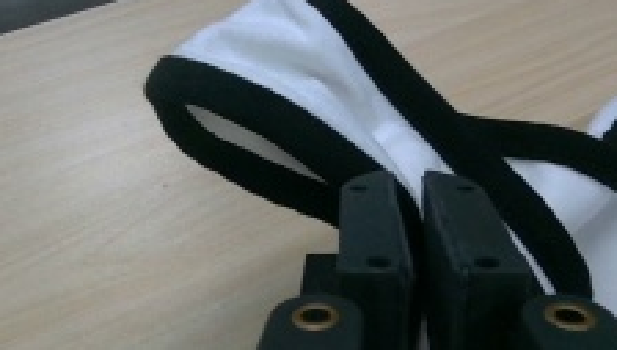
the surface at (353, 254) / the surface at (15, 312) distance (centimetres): 14.7
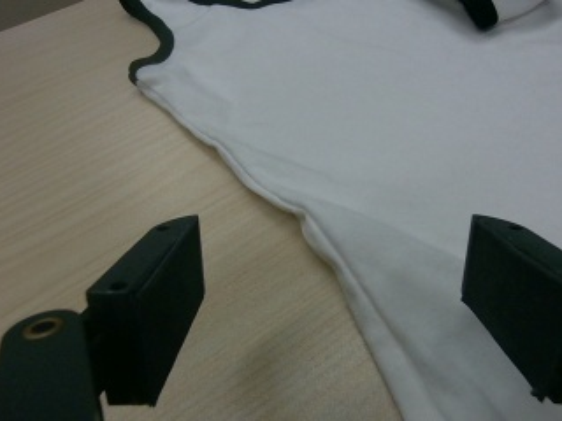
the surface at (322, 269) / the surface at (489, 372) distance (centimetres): 6.0
